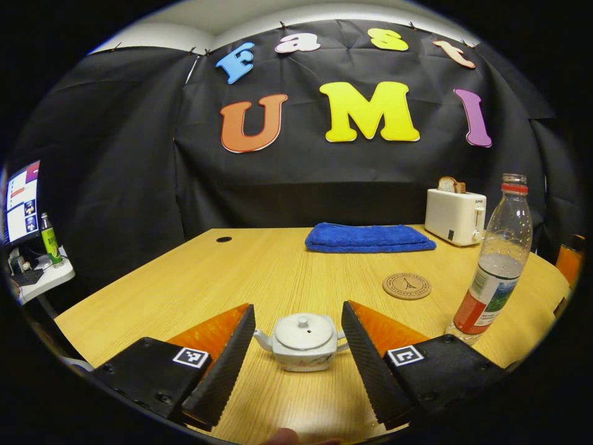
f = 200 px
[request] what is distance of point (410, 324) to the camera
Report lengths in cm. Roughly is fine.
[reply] About 19 cm.
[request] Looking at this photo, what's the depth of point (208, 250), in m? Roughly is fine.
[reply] I'd estimate 0.51 m.
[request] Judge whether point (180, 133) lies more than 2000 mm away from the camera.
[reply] no
